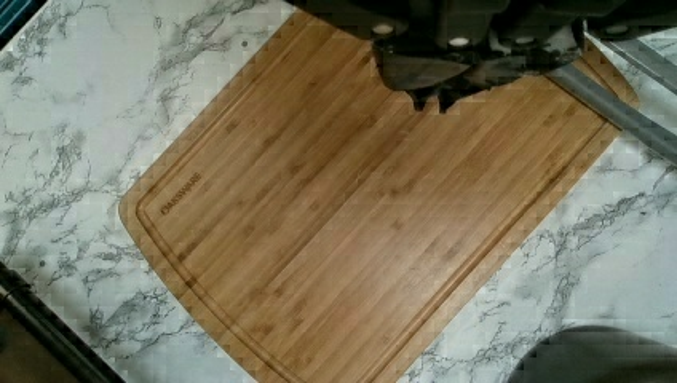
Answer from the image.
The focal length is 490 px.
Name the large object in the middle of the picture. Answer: It is a wooden cutting board.
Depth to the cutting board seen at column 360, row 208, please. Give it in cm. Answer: 44.1
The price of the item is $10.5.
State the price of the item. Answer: $10.5
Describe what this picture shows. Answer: A wooden cutting board with a groove around its edge lies on a white marbled surface, with a dark gripper reaching in from the top.
